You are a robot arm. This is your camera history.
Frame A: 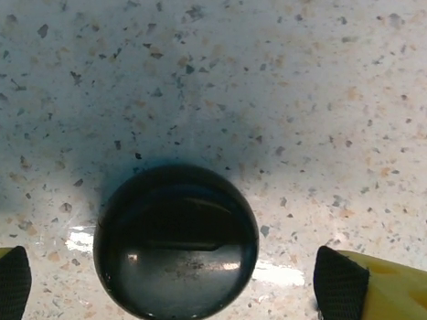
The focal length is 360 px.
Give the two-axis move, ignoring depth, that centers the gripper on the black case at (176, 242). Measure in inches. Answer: right: 0.0 inches, up: 0.3 inches
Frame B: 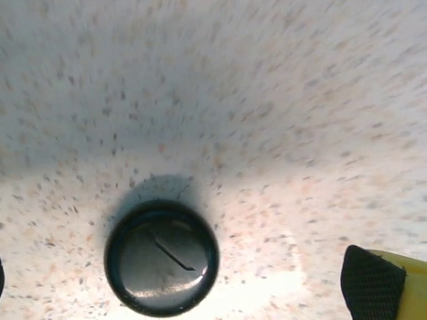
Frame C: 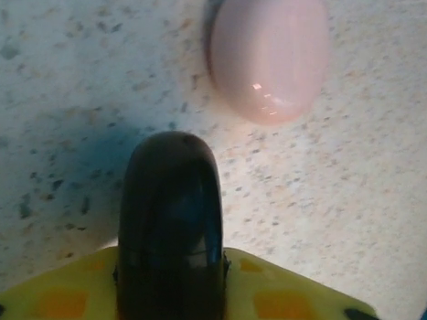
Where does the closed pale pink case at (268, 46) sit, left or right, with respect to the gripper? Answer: right
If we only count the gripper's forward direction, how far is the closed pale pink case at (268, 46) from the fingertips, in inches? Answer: 1.4 inches
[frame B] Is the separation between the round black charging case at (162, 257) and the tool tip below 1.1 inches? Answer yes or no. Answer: no
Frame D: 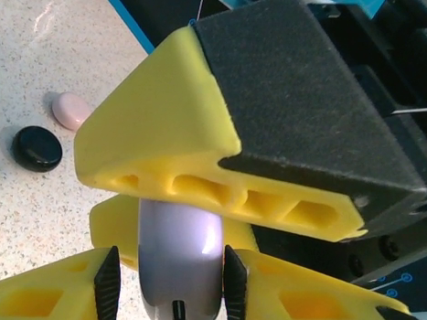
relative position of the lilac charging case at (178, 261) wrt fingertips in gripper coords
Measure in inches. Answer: right: 0.1 inches, up: 0.3 inches, back: 0.2 inches
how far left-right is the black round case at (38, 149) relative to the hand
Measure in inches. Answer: left: 5.0 inches
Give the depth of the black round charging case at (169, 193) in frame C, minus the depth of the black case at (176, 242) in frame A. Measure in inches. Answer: -1.0 inches
